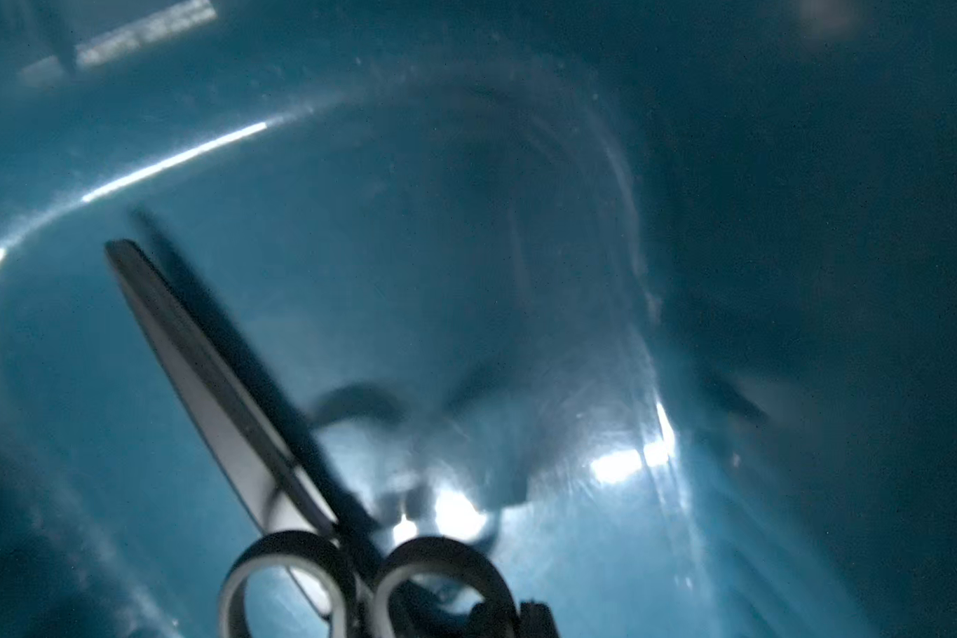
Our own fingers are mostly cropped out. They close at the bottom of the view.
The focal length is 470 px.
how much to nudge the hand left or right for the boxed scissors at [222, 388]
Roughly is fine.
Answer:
56 millimetres left
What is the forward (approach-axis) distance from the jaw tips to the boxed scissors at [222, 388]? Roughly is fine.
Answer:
18 millimetres
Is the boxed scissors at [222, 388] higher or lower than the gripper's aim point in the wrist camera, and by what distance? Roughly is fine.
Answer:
42 millimetres up
